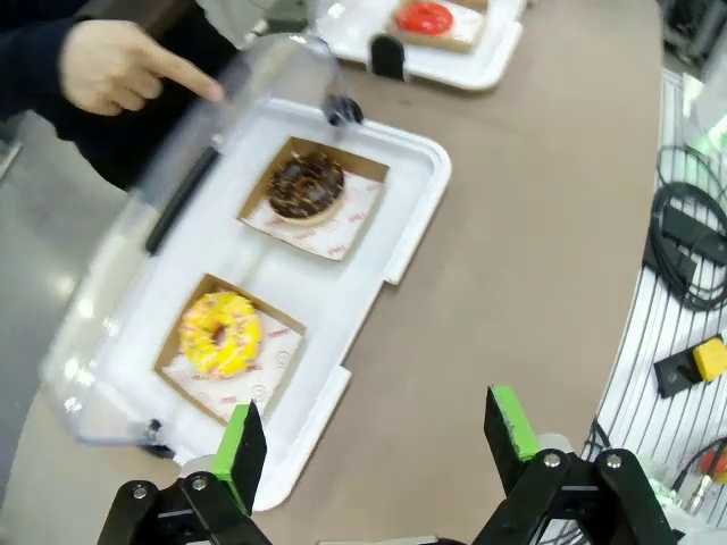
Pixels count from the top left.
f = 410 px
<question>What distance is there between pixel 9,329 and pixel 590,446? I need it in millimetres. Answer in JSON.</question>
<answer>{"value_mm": 2527}</answer>
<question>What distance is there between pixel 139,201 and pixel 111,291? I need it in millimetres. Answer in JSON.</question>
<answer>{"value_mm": 81}</answer>
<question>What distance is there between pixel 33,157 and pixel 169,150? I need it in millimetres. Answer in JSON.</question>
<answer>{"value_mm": 2747}</answer>
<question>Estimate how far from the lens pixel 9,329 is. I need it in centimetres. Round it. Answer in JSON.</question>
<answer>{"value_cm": 164}</answer>
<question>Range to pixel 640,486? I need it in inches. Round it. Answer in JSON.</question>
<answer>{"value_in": 3}</answer>
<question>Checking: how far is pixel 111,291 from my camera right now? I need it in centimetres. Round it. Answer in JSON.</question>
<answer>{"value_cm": 29}</answer>
